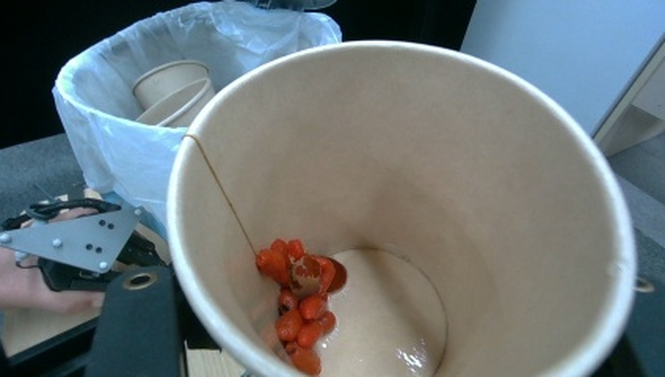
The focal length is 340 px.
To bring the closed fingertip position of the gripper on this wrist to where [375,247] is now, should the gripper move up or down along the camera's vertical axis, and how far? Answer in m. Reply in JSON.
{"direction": "down", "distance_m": 0.024}

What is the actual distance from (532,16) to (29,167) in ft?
6.908

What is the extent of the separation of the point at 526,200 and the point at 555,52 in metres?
1.553

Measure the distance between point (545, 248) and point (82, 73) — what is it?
32.6cm

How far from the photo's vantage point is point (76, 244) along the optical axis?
0.847 ft

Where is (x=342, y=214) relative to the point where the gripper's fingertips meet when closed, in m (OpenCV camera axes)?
(-0.004, 0.006, 0.049)

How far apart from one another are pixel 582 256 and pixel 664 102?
58.80 inches

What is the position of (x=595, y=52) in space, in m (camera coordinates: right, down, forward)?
(0.925, -0.475, 1.188)

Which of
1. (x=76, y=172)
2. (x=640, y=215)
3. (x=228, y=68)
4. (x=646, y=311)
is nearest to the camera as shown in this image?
(x=646, y=311)

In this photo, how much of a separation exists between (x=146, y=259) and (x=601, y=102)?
4.966 ft

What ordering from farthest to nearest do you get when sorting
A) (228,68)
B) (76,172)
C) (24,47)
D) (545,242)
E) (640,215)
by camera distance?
(76,172) → (640,215) → (24,47) → (228,68) → (545,242)

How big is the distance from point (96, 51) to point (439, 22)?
149.2cm

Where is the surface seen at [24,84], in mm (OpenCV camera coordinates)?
(-1030, -348, 1136)

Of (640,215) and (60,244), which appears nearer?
(60,244)

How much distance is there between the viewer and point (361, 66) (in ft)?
0.320

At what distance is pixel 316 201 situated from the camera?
14.7 cm

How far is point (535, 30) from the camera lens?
1336mm

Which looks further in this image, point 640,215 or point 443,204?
point 640,215

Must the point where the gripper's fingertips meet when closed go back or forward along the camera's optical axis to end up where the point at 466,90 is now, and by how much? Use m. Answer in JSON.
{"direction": "back", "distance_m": 0.021}

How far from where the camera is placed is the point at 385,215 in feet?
0.531

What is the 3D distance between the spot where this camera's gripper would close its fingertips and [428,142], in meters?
0.032

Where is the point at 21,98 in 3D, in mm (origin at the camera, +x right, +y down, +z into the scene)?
(-1067, -309, 1164)

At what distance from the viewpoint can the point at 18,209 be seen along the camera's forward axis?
123.0 centimetres

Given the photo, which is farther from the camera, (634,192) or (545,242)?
(634,192)

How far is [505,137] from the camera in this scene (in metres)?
0.089

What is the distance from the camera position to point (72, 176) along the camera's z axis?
134.4 cm

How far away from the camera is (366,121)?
0.117m
